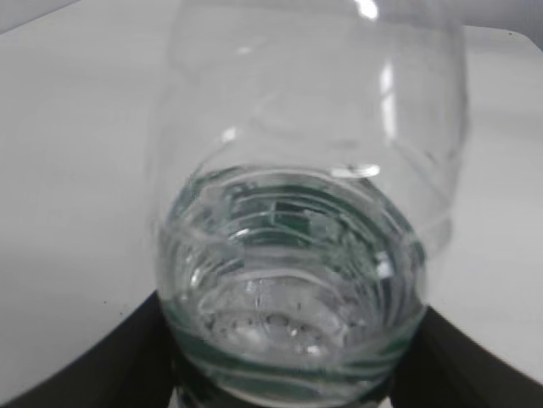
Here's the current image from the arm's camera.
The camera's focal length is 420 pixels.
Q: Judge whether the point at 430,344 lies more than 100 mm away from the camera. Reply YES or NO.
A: NO
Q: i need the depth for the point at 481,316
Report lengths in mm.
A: Close to 202 mm.
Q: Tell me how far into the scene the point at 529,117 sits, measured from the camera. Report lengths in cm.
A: Looks like 35.9 cm.
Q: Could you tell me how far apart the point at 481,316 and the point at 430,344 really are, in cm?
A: Just about 13.8 cm.
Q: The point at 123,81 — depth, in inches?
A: Around 15.1 in.
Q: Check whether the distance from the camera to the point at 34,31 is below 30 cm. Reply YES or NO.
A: NO
